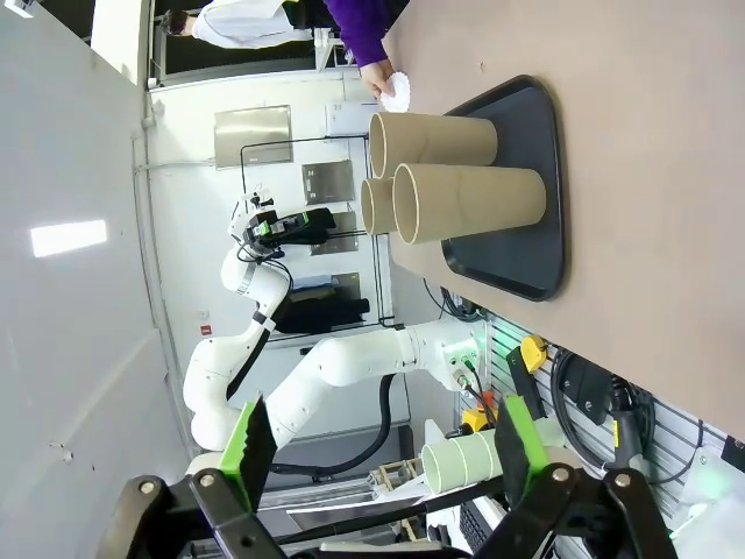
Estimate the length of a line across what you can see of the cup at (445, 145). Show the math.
Physical span ≈ 16.9 cm
Edges: (370, 145), (497, 145)
Span in pixels = 497 - 370 = 127 px
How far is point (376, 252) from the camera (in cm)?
423.7
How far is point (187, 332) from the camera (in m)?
4.131
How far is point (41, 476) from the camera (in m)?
1.540
